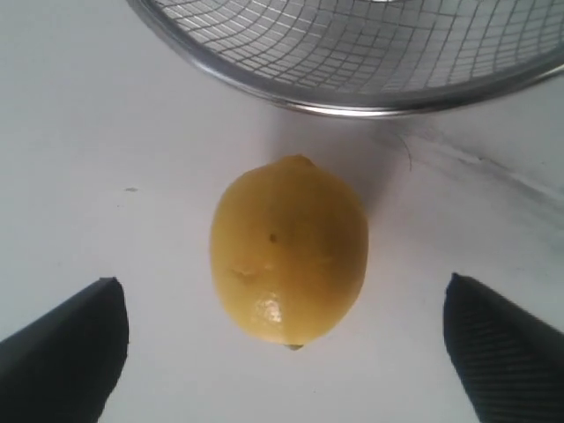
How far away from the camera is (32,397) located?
0.08m

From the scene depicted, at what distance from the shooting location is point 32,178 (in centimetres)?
23.0

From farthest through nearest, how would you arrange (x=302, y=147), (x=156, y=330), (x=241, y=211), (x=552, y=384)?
(x=156, y=330) → (x=302, y=147) → (x=241, y=211) → (x=552, y=384)

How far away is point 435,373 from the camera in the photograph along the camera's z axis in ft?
0.57

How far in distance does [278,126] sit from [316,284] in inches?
3.20

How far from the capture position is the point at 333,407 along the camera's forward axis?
7.34 inches

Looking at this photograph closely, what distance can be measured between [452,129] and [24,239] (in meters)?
0.22

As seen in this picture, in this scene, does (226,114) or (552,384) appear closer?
(552,384)

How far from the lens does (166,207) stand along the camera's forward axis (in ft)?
0.68

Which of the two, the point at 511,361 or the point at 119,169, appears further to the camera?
the point at 119,169

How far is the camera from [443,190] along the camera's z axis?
17.4 cm

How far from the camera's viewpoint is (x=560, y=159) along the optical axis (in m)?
0.16

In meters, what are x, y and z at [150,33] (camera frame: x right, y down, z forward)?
(-0.062, -0.076, 0.209)

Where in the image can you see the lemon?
(289,248)

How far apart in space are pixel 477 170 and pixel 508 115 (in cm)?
2.4

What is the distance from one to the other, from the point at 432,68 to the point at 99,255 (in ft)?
0.58

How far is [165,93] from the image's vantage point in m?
0.21

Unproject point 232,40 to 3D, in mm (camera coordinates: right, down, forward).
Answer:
(-22, -69, 198)
